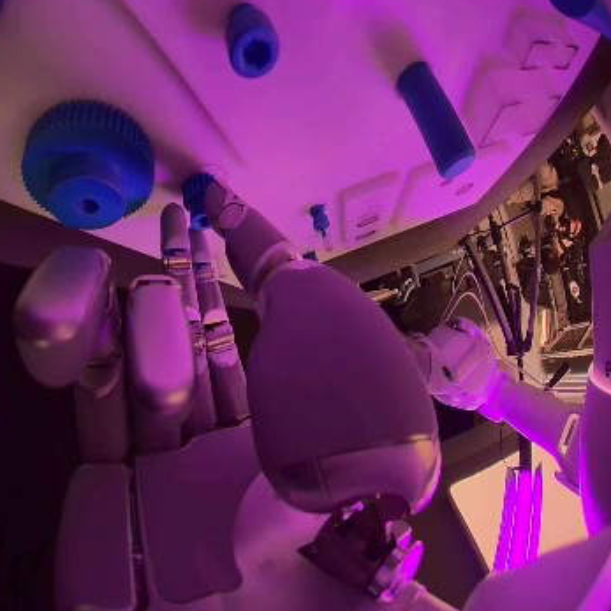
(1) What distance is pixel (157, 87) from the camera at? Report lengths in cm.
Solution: Pixel (157, 87) has a depth from the camera of 6 centimeters.
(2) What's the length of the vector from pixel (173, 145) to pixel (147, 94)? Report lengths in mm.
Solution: Measured point to point, pixel (173, 145) and pixel (147, 94) are 28 millimeters apart.
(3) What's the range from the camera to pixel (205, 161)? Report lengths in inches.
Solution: From the viewpoint of this photo, pixel (205, 161) is 4 inches away.
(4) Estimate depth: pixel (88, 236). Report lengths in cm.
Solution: The depth of pixel (88, 236) is 11 centimeters.
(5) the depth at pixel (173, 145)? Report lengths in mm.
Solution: Pixel (173, 145) lies at roughly 86 millimeters from the camera.
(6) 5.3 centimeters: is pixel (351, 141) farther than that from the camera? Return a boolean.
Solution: true
